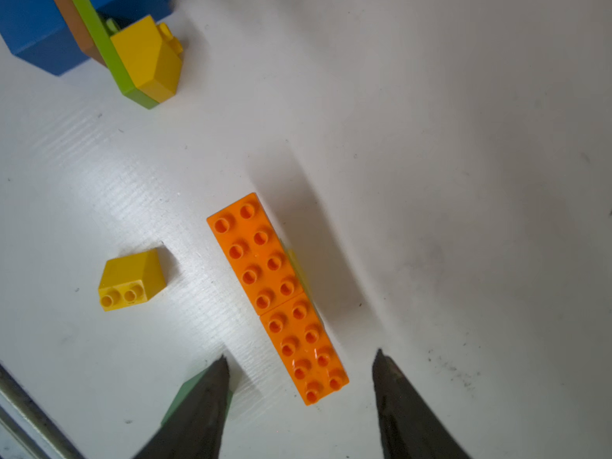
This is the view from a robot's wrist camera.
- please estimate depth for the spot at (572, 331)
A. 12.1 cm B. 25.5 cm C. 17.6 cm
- B
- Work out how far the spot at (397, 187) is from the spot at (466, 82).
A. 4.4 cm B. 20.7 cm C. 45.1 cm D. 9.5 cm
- D
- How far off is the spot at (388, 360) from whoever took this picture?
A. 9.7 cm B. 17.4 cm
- A
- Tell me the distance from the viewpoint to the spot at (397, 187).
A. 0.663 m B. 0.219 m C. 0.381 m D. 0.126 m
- B
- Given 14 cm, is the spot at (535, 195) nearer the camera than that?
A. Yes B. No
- B
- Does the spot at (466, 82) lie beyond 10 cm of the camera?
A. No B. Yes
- B
